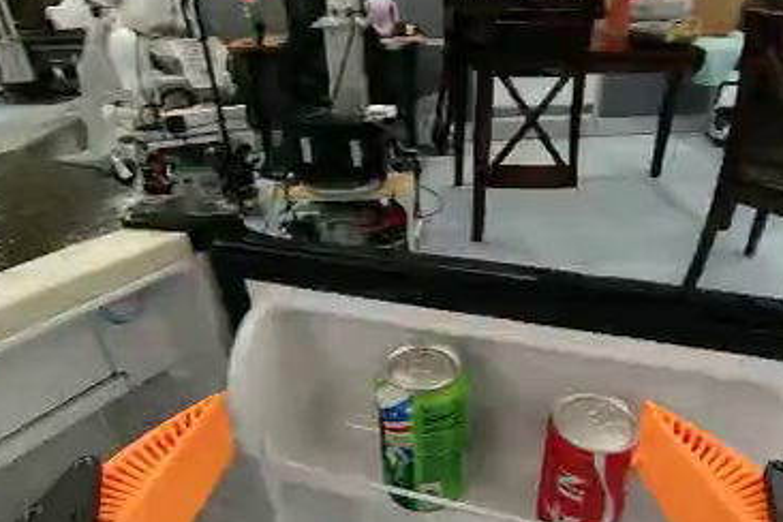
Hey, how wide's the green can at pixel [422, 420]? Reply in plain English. The green can at pixel [422, 420]: about 59 millimetres.
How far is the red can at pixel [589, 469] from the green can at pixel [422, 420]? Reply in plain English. Estimated: 105 millimetres.
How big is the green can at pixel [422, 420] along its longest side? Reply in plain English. Around 103 millimetres, longest side.
